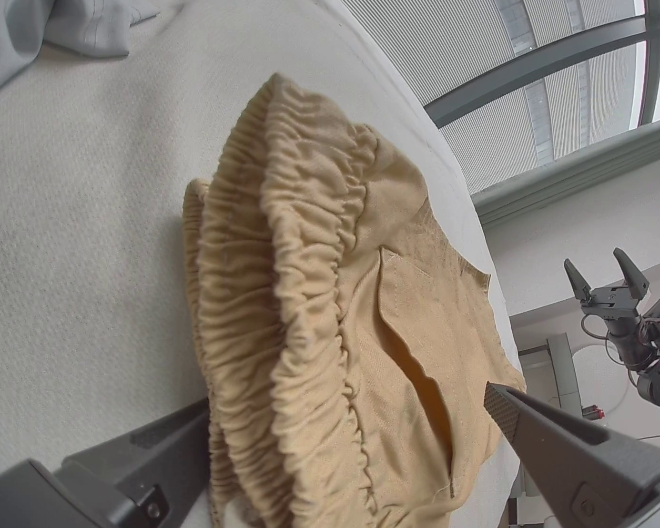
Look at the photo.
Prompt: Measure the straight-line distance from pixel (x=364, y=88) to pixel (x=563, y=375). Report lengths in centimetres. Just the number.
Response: 245.7

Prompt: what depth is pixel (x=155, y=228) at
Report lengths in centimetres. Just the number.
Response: 7.8

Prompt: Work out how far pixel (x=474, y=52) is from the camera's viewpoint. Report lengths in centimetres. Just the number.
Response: 85.7

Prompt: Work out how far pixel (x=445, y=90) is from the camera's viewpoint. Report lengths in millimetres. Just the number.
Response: 1080

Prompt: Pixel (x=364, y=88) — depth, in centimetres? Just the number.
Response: 30.5

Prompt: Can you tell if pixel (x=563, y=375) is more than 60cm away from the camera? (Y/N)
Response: Y

